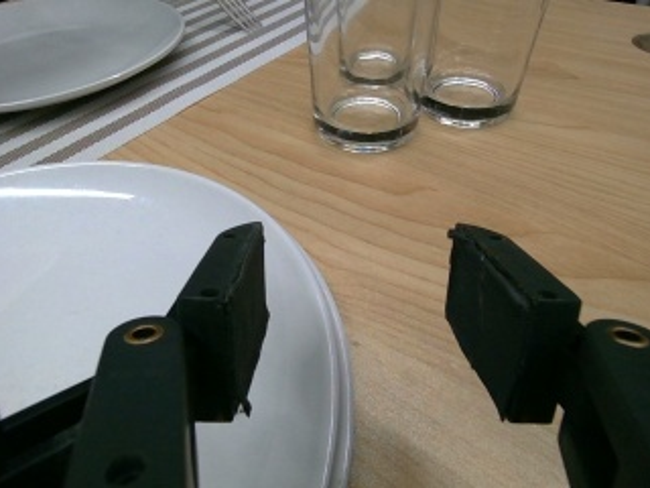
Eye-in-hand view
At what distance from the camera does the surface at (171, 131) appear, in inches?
9.8 inches.
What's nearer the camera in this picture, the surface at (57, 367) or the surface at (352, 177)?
The surface at (57, 367).
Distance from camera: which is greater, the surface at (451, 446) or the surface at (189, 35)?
The surface at (189, 35).
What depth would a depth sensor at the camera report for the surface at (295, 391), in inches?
4.7 inches.
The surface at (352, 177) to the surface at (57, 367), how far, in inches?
5.6 inches.
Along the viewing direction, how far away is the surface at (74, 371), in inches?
5.4 inches.
